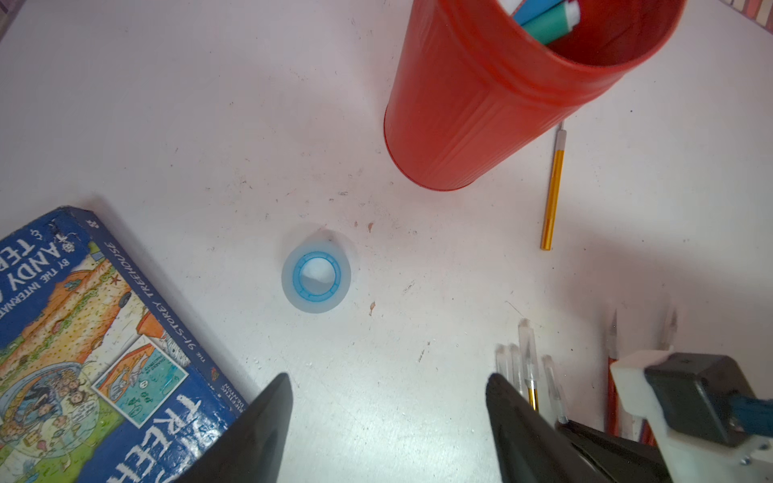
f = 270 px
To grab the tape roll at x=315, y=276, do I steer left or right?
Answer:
left
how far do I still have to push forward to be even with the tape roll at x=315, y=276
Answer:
11.7 cm
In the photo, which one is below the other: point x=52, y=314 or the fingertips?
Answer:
the fingertips
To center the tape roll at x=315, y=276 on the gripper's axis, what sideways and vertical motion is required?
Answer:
left: 5.8 cm, then down: 3.5 cm
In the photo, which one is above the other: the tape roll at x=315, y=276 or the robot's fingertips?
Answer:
the tape roll at x=315, y=276
